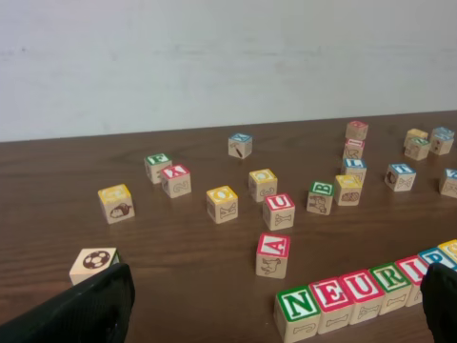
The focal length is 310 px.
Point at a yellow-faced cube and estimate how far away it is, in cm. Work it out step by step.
Pixel: (261, 177)
Endpoints: (248, 188), (276, 182)
Size in pixels = sqrt((276 - 248)**2 + (188 - 182)**2) = 29 px
Actual size ~ 4.0 cm
Distance = focal length * actual size / size in pixels = 310 * 4.0 / 29 = 42.8 cm
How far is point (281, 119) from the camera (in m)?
0.67
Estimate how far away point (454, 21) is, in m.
0.69
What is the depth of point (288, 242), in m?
0.31
